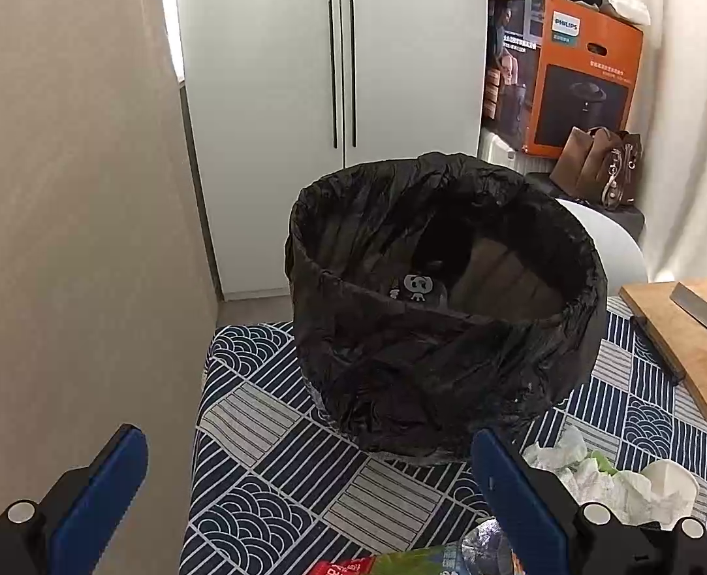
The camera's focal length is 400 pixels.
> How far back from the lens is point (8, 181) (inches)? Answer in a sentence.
Relative to the camera, point (8, 181) sits at a depth of 11.9in.
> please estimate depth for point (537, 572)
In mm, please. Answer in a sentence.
The camera is separated from point (537, 572) by 64mm.
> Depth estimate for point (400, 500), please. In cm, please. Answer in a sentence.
The estimated depth of point (400, 500) from the camera is 29.6cm.
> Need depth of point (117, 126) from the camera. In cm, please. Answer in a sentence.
Looking through the camera, point (117, 126) is about 59.5cm away.
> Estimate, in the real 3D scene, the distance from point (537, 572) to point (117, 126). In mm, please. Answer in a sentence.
In the real scene, point (537, 572) and point (117, 126) are separated by 789mm, point to point.
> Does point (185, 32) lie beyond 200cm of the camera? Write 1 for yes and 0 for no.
0
